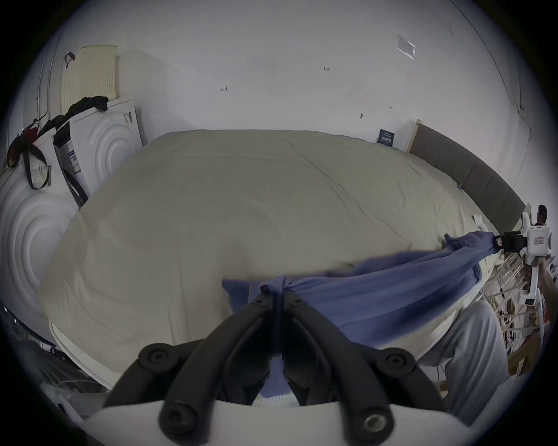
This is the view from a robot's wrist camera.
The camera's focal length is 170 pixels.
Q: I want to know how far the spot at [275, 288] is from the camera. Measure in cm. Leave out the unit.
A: 10.8
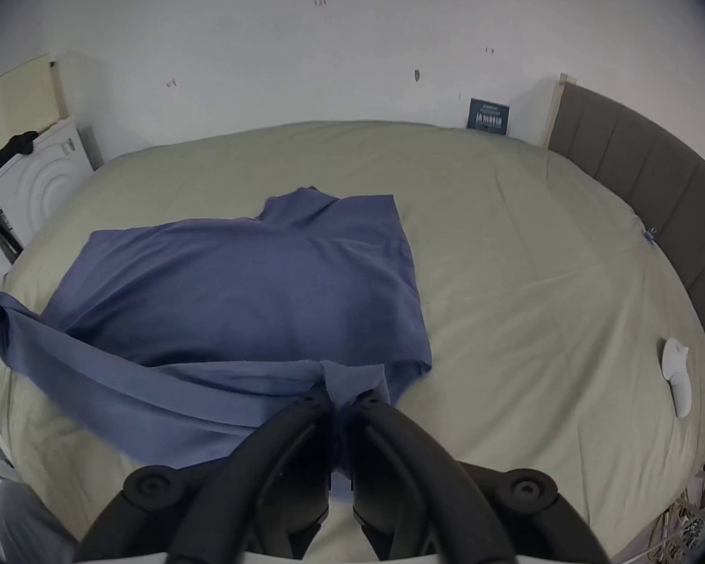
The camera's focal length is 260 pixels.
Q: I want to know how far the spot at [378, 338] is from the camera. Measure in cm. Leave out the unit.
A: 23.5
